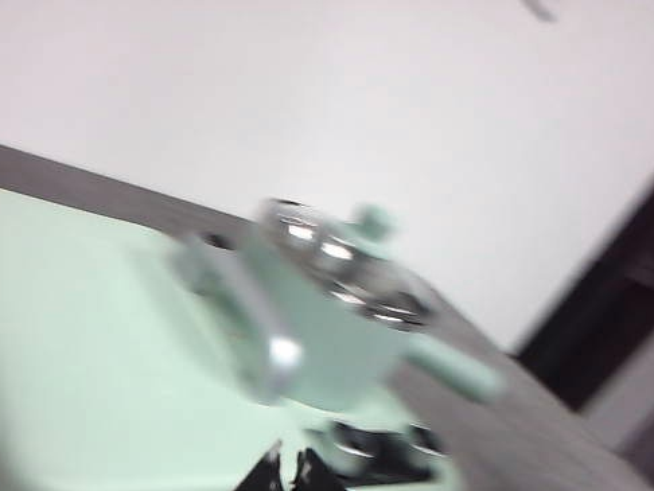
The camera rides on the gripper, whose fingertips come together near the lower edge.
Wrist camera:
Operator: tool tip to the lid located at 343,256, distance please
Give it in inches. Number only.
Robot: 13.1
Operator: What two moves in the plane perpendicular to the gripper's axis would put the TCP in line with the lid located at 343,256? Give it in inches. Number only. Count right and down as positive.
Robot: 1.5, 1.5
